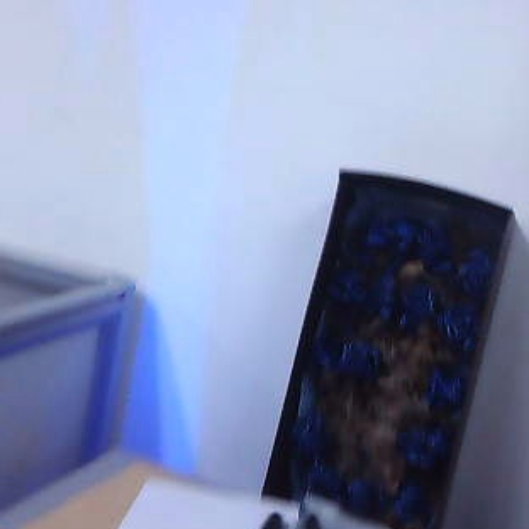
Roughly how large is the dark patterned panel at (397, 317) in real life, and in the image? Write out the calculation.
Physical size ≈ 39.4 cm
Opposite edges: (350, 511), (430, 187)
Apparent size = √((430 − 350)² + (511 − 187)²) = 334 px
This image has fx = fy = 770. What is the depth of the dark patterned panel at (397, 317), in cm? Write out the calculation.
Depth = focal length × physical size ÷ apparent size = 770 × 39.4 ÷ 334 = 90.8 cm
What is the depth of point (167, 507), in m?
0.696
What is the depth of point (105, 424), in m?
1.077
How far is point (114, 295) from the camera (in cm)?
102.0
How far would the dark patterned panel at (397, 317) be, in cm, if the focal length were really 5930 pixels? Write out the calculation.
Depth = focal length × physical size ÷ apparent size = 5930 × 39.4 ÷ 334 = 699.5 cm
